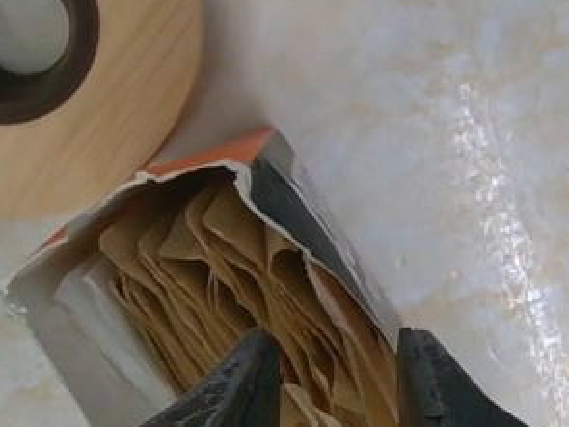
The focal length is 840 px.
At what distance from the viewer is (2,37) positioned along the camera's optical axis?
0.927 ft

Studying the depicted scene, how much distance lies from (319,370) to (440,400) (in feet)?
0.238

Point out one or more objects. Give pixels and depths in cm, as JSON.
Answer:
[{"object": "coffee filters", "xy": [259, 281], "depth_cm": 16.9}]

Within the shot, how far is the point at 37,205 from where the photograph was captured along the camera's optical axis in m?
0.266

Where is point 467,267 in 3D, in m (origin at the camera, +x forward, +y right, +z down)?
(0.289, 0.065, 0.019)

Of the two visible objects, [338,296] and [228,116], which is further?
[228,116]

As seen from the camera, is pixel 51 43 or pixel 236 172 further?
pixel 51 43

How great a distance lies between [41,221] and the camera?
0.293 meters

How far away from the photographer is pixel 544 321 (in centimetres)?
29.1

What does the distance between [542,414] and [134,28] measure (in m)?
0.193

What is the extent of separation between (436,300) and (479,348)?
0.078ft

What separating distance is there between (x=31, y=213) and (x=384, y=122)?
0.117 m

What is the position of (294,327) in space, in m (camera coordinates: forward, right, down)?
(0.172, 0.002, 0.023)

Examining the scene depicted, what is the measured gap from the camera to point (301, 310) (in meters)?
0.169

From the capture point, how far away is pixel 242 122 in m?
0.285

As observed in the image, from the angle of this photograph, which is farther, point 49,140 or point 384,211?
point 384,211

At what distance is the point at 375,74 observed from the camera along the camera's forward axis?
11.05 inches

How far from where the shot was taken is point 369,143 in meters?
0.284
